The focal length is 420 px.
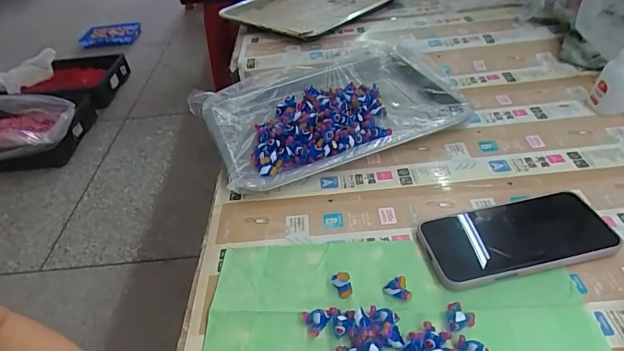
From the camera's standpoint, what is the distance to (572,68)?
2.057ft

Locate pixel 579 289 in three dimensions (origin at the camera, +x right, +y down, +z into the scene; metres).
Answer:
(0.219, 0.093, 0.342)

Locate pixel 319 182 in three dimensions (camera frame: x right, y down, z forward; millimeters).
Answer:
(9, 8, 474)

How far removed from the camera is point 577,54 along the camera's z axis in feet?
2.05

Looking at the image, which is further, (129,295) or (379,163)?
(129,295)

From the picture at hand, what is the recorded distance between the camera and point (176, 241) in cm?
148.0

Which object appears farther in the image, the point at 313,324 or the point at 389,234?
the point at 389,234

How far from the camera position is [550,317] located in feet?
1.05

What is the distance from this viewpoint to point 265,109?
597mm

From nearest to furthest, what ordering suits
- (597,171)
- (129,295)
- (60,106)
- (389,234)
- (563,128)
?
(389,234) → (597,171) → (563,128) → (129,295) → (60,106)

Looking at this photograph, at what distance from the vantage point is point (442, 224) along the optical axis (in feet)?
1.30

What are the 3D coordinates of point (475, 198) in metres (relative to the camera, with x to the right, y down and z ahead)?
(0.170, 0.024, 0.432)

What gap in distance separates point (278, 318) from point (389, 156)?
9.33 inches

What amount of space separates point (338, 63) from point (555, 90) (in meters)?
0.32

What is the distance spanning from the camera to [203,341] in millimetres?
339

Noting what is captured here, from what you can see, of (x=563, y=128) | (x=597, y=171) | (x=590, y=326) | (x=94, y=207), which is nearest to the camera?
(x=590, y=326)

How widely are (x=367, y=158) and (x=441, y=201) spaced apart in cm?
9.9

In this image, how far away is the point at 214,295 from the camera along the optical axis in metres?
0.36

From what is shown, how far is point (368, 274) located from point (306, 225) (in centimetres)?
8.5

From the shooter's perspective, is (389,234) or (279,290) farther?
(389,234)

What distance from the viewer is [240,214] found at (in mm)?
445

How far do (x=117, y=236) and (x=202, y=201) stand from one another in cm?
32.9

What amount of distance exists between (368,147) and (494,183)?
0.14 m
